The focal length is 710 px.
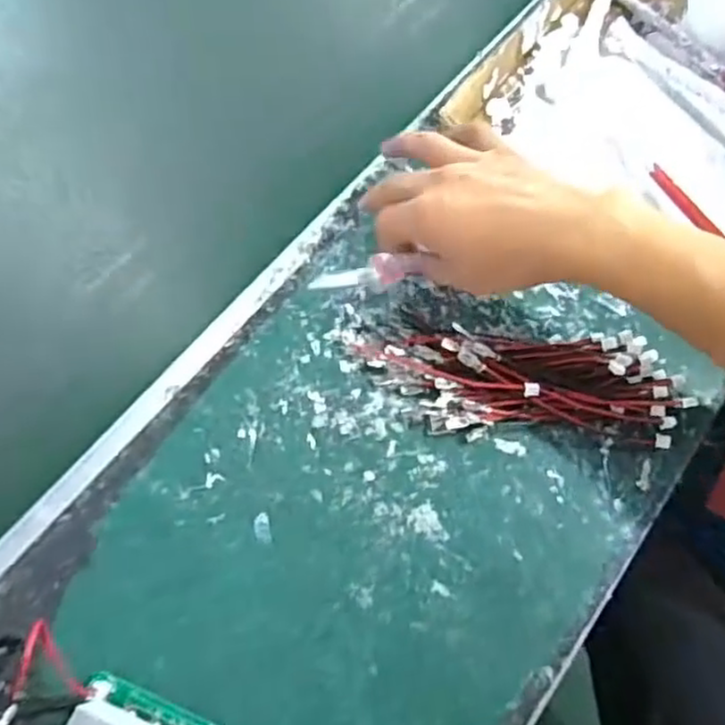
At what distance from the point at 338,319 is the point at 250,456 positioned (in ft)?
0.32

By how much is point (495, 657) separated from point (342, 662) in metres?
0.08

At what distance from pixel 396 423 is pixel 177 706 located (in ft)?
0.58

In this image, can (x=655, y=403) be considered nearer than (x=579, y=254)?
No

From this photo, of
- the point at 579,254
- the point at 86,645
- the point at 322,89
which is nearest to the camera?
the point at 579,254

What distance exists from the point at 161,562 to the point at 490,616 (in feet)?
0.60

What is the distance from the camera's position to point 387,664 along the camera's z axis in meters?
0.40

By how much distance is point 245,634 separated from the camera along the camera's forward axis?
414mm

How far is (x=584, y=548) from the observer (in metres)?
0.40

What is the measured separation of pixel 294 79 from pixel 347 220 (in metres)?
0.69

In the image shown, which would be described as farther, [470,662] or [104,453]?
[104,453]

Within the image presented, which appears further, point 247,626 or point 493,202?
point 247,626

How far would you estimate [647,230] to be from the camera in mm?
307

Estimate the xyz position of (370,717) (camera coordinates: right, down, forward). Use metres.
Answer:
(0.008, 0.177, 0.390)

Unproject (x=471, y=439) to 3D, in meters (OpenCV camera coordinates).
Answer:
(0.066, 0.044, 0.418)

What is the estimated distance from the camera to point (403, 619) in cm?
40.1

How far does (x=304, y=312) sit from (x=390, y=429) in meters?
0.10

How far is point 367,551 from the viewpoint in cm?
41.7

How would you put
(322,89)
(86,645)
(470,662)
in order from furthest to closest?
(322,89), (86,645), (470,662)

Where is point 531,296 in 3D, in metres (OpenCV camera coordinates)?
(0.111, -0.043, 0.451)

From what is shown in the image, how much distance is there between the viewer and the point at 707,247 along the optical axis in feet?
0.97

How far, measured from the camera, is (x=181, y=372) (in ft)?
1.56

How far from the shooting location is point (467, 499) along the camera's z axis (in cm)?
41.4
